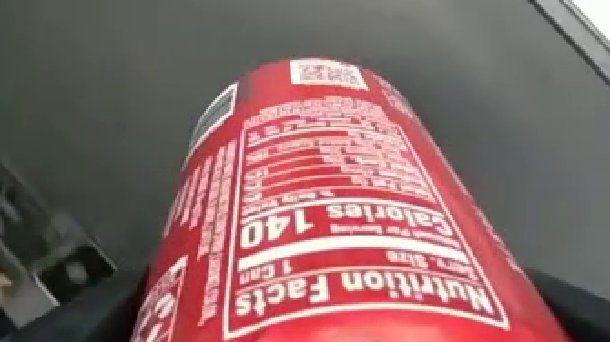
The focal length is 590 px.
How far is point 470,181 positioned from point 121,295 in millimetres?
192

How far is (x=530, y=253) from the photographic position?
0.832ft

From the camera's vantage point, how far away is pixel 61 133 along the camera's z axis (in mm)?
276

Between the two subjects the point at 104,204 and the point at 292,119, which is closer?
the point at 292,119

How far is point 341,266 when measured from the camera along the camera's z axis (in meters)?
0.067

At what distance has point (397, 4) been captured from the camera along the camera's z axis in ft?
0.789

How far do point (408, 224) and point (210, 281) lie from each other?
2.6cm

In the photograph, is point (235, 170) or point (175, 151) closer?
point (235, 170)

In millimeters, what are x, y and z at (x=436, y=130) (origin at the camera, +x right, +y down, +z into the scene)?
(54, -17, 249)

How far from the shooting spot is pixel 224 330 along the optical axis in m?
0.063

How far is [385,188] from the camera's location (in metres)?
0.084

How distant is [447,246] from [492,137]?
0.599 ft

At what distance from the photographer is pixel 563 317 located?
0.086 metres

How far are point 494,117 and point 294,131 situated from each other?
0.165 m

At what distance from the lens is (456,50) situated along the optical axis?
24.1cm

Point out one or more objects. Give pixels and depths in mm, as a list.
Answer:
- red Coke can (376, 313): 61 mm

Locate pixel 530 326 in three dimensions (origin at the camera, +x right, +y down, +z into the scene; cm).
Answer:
(2.5, 1.7, 6.7)

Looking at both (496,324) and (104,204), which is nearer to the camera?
(496,324)
